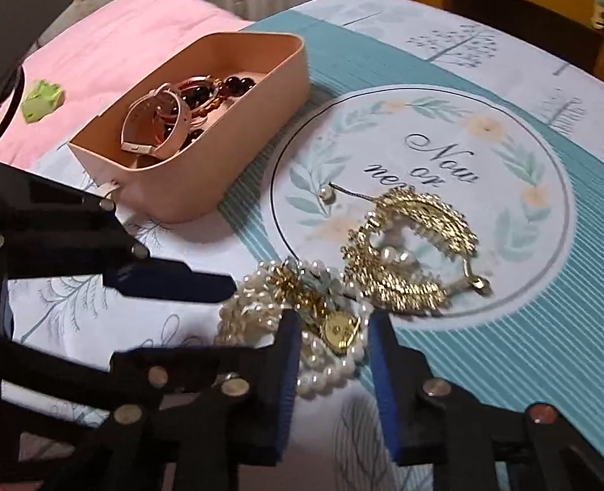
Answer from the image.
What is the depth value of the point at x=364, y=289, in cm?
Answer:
about 17.0 centimetres
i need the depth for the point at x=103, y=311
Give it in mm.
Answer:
about 197 millimetres
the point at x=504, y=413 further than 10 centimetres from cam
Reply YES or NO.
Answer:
NO
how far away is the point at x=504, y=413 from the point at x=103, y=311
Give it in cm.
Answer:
about 21.5 centimetres
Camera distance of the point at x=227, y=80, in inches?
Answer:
about 11.4 inches
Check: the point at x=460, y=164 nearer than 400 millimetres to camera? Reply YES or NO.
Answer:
YES
